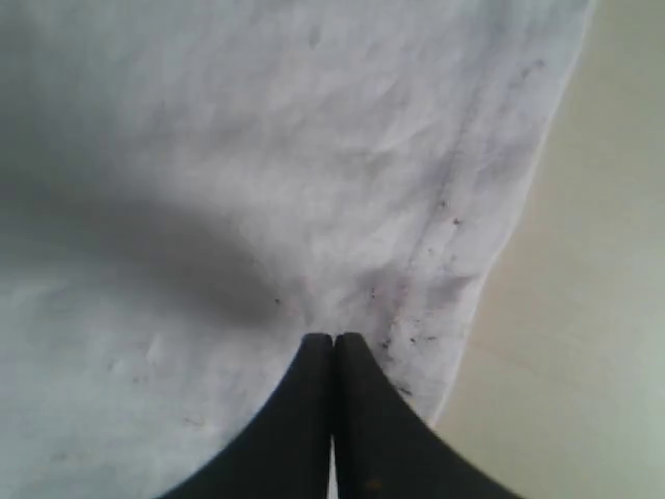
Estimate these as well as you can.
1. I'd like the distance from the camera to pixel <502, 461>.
Its depth is about 14.5 cm.
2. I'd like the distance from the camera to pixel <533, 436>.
Its depth is about 14.3 cm.
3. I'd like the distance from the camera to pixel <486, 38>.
Its depth is about 12.1 cm.
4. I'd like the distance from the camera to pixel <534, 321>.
Its depth is about 13.5 cm.
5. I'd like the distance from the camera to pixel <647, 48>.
Its depth is about 12.1 cm.
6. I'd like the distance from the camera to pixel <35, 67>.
Its depth is about 12.1 cm.
